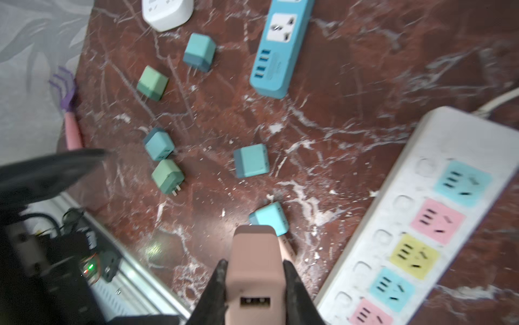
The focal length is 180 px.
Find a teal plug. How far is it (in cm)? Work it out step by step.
Pixel: (159, 146)
Edge pixels: (147, 151), (169, 136)
Size in the image = sqrt((169 - 147)**2 + (151 - 136)**2) = 27 px
Actual size ~ 4.7 cm
Distance = focal length * actual size / size in the image = 180 * 4.7 / 27 = 31.3 cm
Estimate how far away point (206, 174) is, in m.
0.33
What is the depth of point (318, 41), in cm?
26.2
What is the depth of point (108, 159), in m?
0.42
